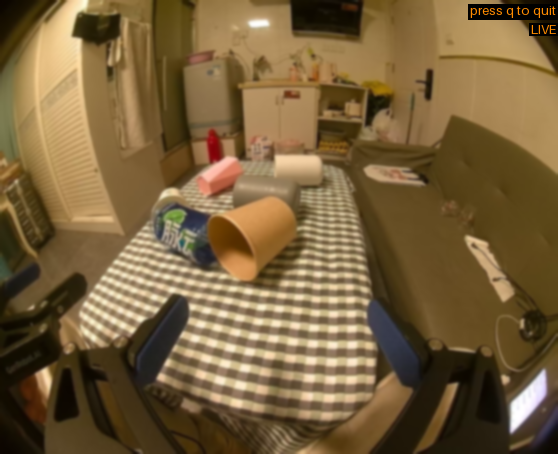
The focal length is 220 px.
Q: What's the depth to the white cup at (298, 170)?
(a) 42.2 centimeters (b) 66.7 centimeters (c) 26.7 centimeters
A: (a) 42.2 centimeters
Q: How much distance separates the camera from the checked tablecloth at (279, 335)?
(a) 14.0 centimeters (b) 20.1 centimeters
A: (b) 20.1 centimeters
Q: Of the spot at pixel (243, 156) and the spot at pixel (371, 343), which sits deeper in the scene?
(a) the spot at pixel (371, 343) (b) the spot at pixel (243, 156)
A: (b) the spot at pixel (243, 156)
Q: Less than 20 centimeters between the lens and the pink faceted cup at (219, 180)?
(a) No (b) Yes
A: (a) No
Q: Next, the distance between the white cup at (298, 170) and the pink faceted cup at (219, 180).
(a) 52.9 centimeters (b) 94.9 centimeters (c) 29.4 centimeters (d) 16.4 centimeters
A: (d) 16.4 centimeters
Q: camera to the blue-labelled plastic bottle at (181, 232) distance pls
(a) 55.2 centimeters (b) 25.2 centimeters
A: (b) 25.2 centimeters
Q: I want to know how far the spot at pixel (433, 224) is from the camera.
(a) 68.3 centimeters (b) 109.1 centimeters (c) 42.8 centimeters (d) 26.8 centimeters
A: (a) 68.3 centimeters
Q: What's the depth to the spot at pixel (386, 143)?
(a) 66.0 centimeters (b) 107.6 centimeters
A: (b) 107.6 centimeters
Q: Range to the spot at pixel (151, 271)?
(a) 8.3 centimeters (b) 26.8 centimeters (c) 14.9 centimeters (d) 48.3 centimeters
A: (b) 26.8 centimeters
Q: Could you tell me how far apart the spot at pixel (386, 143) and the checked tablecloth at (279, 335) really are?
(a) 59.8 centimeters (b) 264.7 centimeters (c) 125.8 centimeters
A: (c) 125.8 centimeters
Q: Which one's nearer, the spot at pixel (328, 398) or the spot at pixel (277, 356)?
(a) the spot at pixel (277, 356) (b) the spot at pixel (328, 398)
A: (b) the spot at pixel (328, 398)
